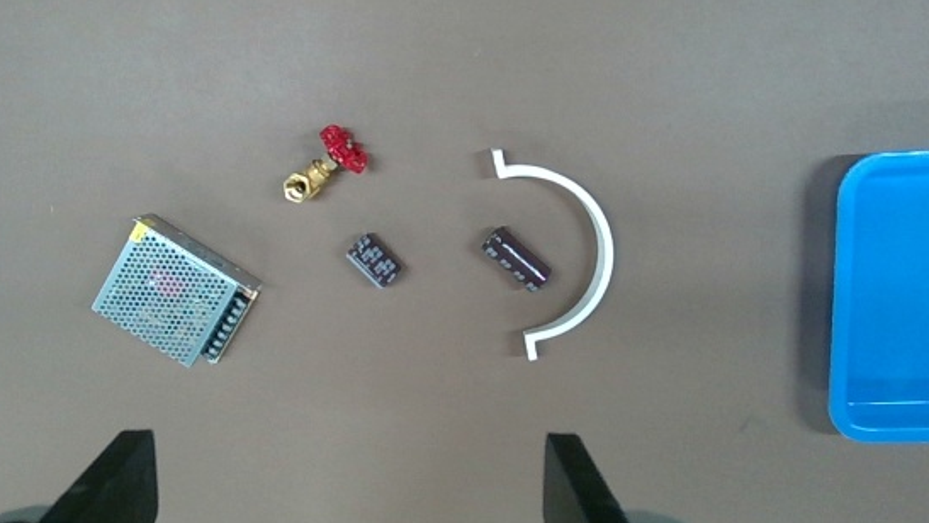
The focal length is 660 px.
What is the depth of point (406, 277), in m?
0.631
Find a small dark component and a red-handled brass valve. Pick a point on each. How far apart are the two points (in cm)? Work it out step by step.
Small dark component: at (500, 247), depth ≈ 59.6 cm
Red-handled brass valve: at (345, 153), depth ≈ 57.5 cm
Gap in the image plane ≈ 16.1 cm
Depth gap = 59.6 - 57.5 = 2.1 cm
Distance = sqrt(gap in the image plane^2 + depth gap^2) = sqrt(16.1^2 + 2.1^2) = 16.2 cm
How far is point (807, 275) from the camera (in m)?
0.606
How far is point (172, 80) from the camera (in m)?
0.617
